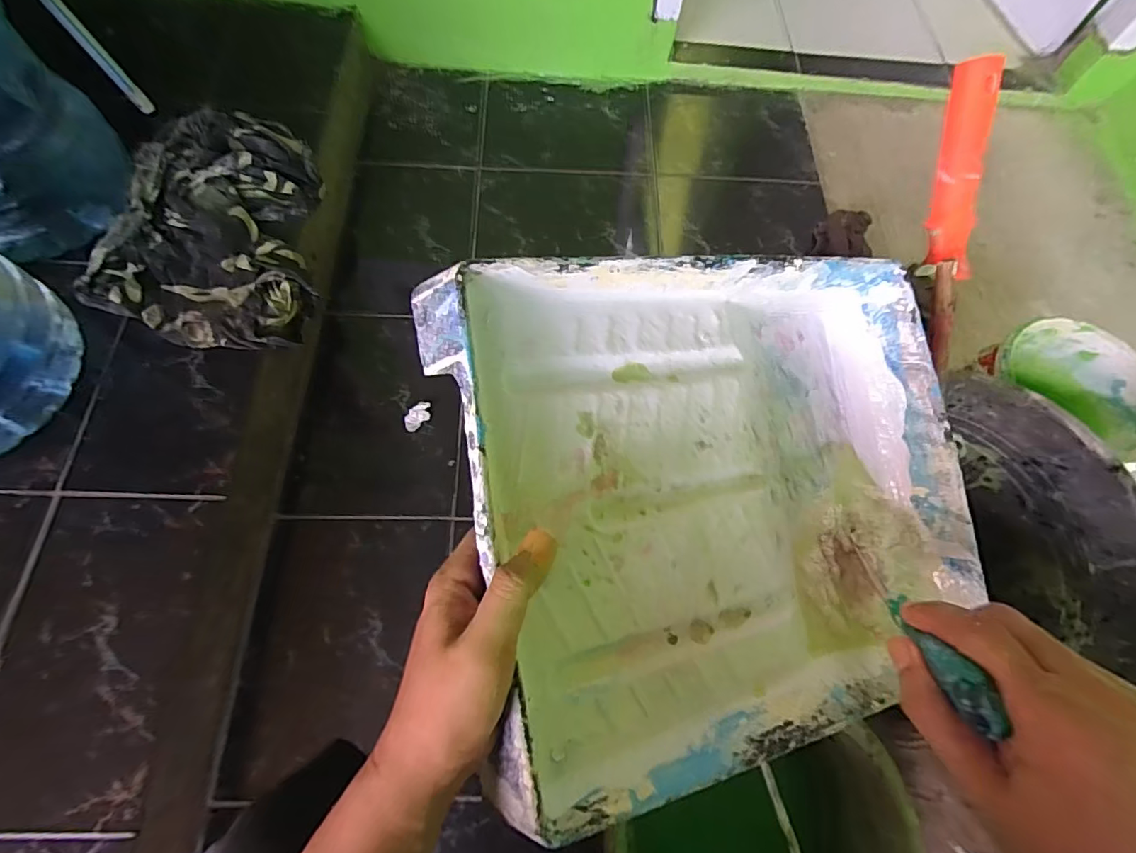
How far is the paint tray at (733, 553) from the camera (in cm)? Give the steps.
Edges: (596, 256), (593, 836)
Actual span ~ 37.5 cm
Span in pixels = sqrt((596 - 593)**2 + (836 - 256)**2) = 580 px
Focal length ~ 520 px
Distance from the camera = focal length * actual span / span in pixels = 520 * 37.5 / 580 = 33.6 cm
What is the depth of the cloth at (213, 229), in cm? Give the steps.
Edges: (73, 292), (316, 293)
Actual span ~ 32.1 cm
Span in pixels = sqrt((316 - 73)**2 + (293 - 292)**2) = 243 px
Distance from the camera = focal length * actual span / span in pixels = 520 * 32.1 / 243 = 68.7 cm
